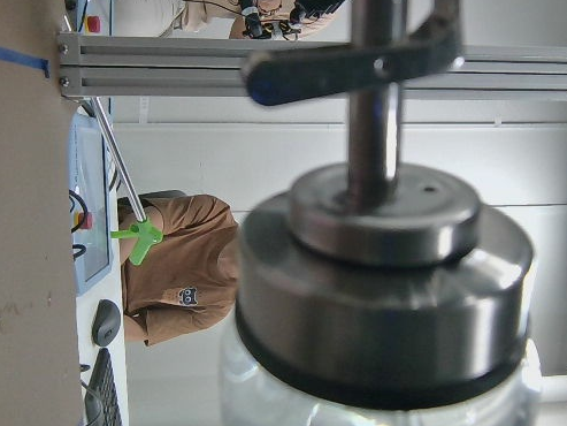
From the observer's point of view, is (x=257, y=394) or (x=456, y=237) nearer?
(x=456, y=237)

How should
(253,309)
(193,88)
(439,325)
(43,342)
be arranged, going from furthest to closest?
(193,88) → (43,342) → (253,309) → (439,325)

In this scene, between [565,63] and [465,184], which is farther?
[565,63]

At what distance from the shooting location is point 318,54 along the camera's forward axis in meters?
0.191

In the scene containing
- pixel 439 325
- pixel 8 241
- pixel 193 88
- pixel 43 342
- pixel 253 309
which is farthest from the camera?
pixel 193 88

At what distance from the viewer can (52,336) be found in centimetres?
55.0

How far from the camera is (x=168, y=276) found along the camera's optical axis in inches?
68.93

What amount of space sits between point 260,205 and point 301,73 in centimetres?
8.7

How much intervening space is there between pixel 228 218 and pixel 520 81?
4.319 feet

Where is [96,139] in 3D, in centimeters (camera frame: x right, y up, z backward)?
(-34.7, 13.6, -99.7)

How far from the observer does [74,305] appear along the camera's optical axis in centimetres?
61.7

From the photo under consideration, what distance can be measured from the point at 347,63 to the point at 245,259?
9.4 cm

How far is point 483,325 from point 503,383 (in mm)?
38

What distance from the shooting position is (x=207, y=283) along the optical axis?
5.870ft

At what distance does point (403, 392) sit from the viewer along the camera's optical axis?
200mm

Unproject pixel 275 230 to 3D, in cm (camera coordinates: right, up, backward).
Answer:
(-0.4, -0.8, -23.8)

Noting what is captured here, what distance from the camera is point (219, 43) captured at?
0.556 m

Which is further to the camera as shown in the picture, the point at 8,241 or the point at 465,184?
the point at 8,241

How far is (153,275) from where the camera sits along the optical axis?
5.699ft

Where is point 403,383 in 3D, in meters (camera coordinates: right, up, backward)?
(0.045, -0.063, -0.199)

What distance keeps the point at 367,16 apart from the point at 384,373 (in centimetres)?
13.4

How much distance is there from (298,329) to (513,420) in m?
0.118

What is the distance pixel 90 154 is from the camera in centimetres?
96.1
